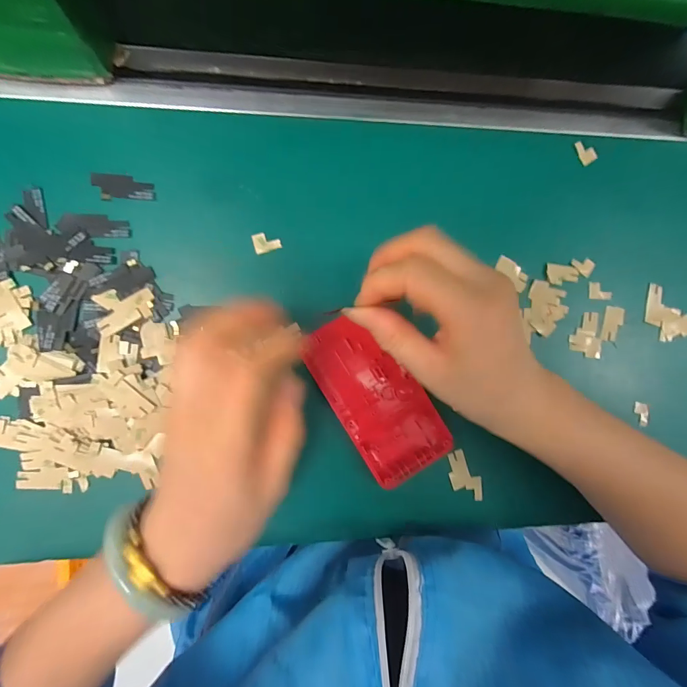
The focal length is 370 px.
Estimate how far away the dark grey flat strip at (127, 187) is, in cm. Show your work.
Edges: (91, 185), (154, 186)
True size: about 4.2 cm
Size in the image = sqrt((154 - 91)^2 + (186 - 185)^2) = 63 px
Depth = focal length * true size / size in the image = 370 * 4.2 / 63 = 24.7 cm
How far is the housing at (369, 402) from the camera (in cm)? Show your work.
Edges: (329, 321), (422, 470)
True size: about 12.5 cm
Size in the image = sqrt((422 - 329)^2 + (470 - 321)^2) = 176 px
Depth = focal length * true size / size in the image = 370 * 12.5 / 176 = 26.3 cm
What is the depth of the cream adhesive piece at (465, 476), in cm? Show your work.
Edges: (449, 454), (481, 501)
True size: about 4.3 cm
Size in the image = sqrt((481 - 449)^2 + (501 - 454)^2) = 57 px
Depth = focal length * true size / size in the image = 370 * 4.3 / 57 = 27.9 cm
